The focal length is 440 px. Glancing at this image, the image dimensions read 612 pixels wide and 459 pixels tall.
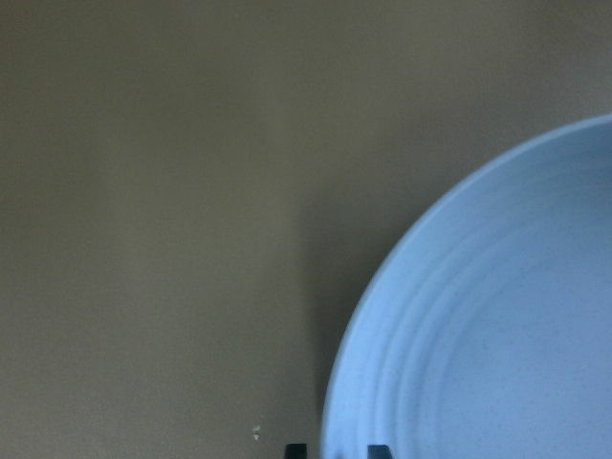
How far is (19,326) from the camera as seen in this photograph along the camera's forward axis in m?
0.170

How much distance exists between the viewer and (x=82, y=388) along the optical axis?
171 millimetres

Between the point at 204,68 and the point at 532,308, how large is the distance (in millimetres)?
155

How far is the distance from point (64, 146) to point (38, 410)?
0.102 metres

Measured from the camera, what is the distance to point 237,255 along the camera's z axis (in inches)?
6.73

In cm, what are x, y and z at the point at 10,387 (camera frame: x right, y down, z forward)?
(-11.4, 6.0, 17.1)

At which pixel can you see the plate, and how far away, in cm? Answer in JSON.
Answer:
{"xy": [498, 336], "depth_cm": 17.0}

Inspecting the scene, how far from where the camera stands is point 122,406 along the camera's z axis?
17.2 centimetres

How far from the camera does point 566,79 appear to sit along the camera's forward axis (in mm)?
171

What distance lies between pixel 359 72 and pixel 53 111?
11.7cm

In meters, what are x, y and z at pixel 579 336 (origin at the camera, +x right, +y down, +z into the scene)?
(0.105, 0.040, 0.171)

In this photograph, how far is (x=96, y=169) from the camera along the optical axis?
6.65 inches

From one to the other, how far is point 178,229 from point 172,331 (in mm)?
40

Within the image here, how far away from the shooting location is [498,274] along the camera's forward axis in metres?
0.168

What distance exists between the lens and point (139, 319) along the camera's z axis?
0.171 m
